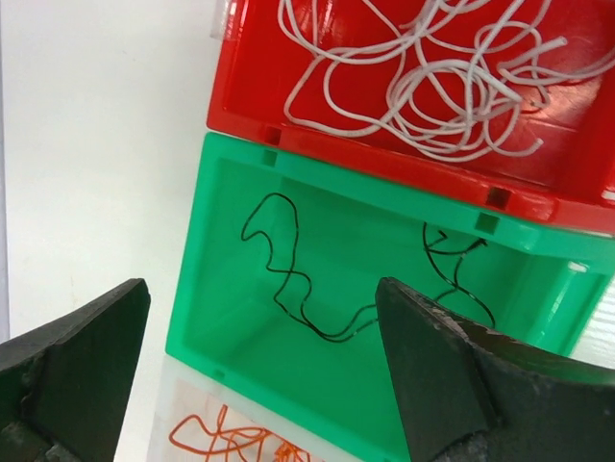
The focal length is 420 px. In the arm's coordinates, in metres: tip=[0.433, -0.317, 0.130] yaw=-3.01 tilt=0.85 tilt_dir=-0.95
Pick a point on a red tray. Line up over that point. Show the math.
Red tray: pixel (581, 187)
Going straight down, the gripper lands at: (351, 237)
Error right in the image ~ 0.104 m
Error up in the image ~ 0.033 m
Image right, in the arm's axes = (cos(yaw), sin(yaw)) = (cos(-3.01), sin(-3.01)) = (-0.991, -0.131)
Image up, in the arm's axes = (-sin(yaw), cos(yaw)) = (0.131, -0.991)
Move = error right * image right + error up * image up = 0.104 * (-0.991, -0.131) + 0.033 * (0.131, -0.991) = (-0.099, -0.046) m
Goal = tip + move = (0.433, -0.317) + (-0.099, -0.046) = (0.334, -0.363) m
Distance to move = sqrt((-0.099)**2 + (-0.046)**2) = 0.109 m
Already lined up (within 0.02 m)? 0.109 >= 0.02, so no
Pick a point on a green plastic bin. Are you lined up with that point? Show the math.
Green plastic bin: pixel (539, 269)
Going straight down, the gripper lands at: (351, 237)
Error right in the image ~ 0.093 m
Error up in the image ~ -0.005 m
Image right, in the arm's axes = (cos(yaw), sin(yaw)) = (cos(-3.01), sin(-3.01)) = (-0.991, -0.131)
Image up, in the arm's axes = (-sin(yaw), cos(yaw)) = (0.131, -0.991)
Move = error right * image right + error up * image up = 0.093 * (-0.991, -0.131) + (-0.005) * (0.131, -0.991) = (-0.093, -0.007) m
Goal = tip + move = (0.433, -0.317) + (-0.093, -0.007) = (0.340, -0.324) m
Distance to move = sqrt((-0.093)**2 + (-0.007)**2) = 0.093 m
Lined up (within 0.02 m)? 0.093 >= 0.02, so no
